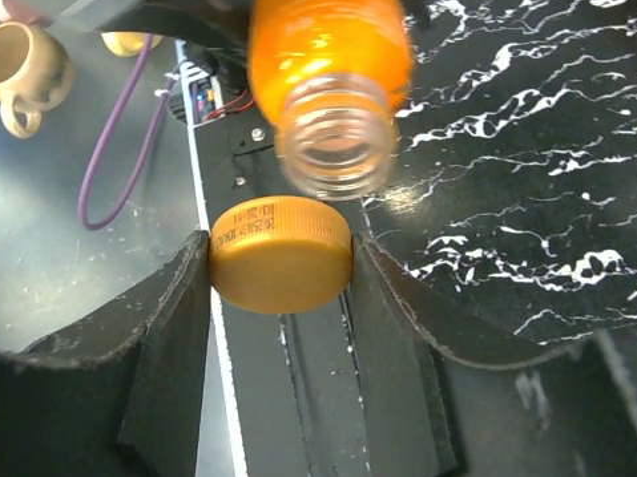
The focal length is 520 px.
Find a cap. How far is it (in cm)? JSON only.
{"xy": [279, 247], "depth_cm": 12.5}
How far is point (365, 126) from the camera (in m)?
0.166
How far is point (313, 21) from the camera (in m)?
0.180
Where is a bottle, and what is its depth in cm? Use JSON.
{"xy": [330, 52], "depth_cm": 17.7}
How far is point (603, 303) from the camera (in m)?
0.437
